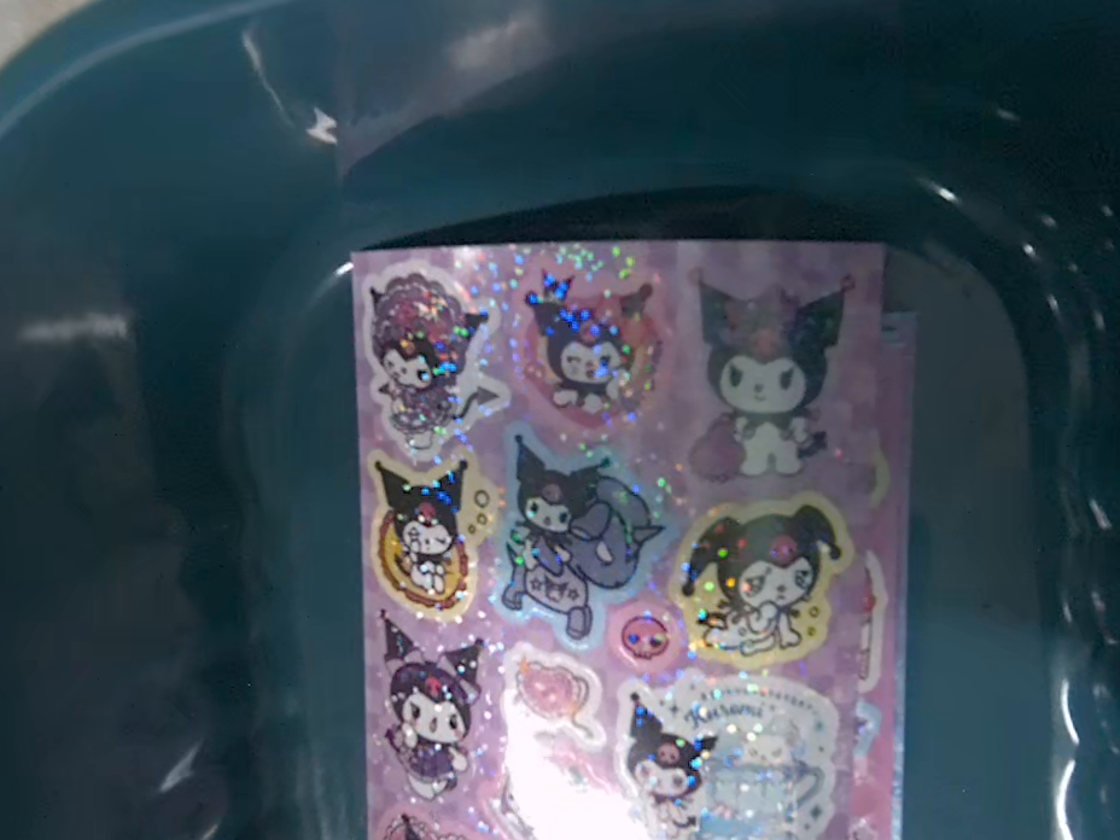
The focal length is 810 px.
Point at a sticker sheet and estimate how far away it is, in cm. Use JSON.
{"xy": [636, 419], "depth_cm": 12.3}
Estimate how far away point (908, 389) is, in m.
0.122
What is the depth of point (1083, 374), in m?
0.116
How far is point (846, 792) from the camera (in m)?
0.131
